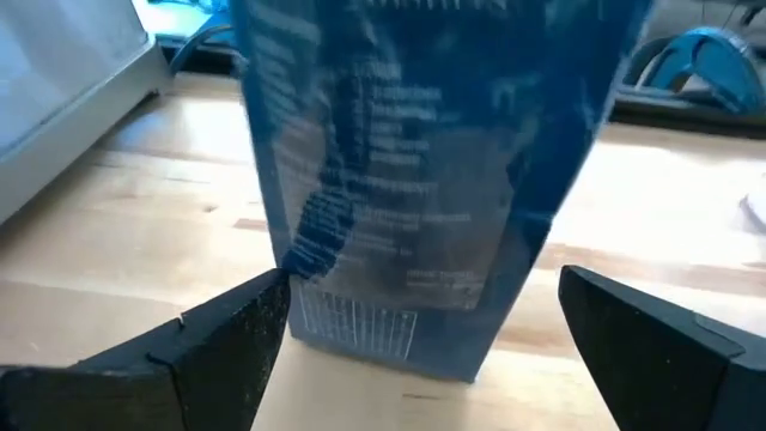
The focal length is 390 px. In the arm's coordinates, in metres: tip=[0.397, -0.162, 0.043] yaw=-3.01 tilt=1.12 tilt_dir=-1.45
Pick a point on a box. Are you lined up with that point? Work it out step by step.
Box: at (407, 180)
Spot straight below the gripper: (427, 282)
Gap right in the picture ≈ -0.008 m
Gap up in the picture ≈ -0.004 m
Picture right, in the arm's axes = (cos(yaw), sin(yaw)) = (cos(-3.01), sin(-3.01)) = (-0.991, -0.131)
Picture up, in the arm's axes = (-sin(yaw), cos(yaw)) = (0.131, -0.991)
Move = gap right × picture right + gap up × picture up = -0.008 × (-0.991, -0.131) + (-0.004) × (0.131, -0.991) = (0.007, 0.005) m
Target = tip + move = (0.397, -0.162) + (0.007, 0.005) = (0.404, -0.157) m
Distance to move = √(0.007² + 0.005²) = 0.009 m
Lined up (within 0.02 m)? 0.009 < 0.02, so yes
